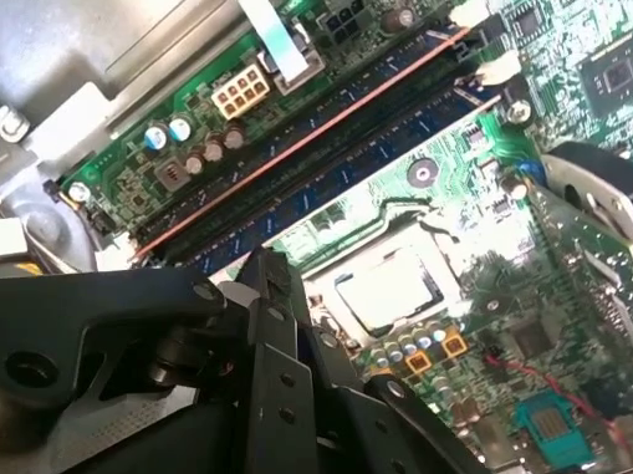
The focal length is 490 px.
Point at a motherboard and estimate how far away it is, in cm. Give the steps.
Location: (384, 167)
Edges: (133, 240), (626, 240)
Size in pixels = 626 - 133 = 493 px
True size ~ 16.5 cm
Distance from the camera = focal length * true size / size in pixels = 490 * 16.5 / 493 = 16.4 cm
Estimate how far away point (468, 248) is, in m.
0.21
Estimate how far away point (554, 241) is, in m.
0.20
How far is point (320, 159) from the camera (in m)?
0.19
